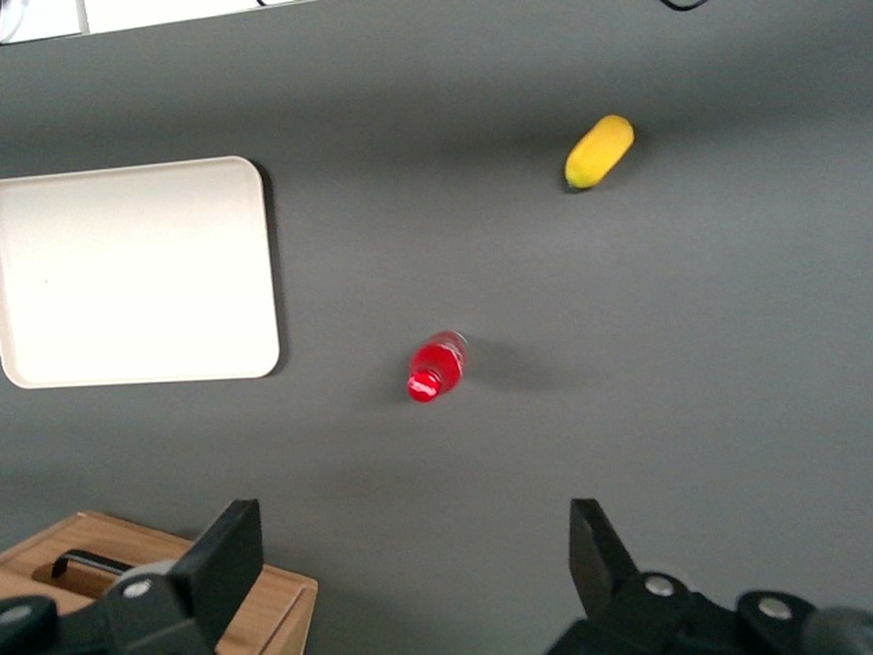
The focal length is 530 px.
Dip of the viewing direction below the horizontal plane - 81°
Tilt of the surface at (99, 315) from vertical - 90°
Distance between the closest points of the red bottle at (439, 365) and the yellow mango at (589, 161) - 20 centimeters
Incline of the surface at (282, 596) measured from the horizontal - 84°
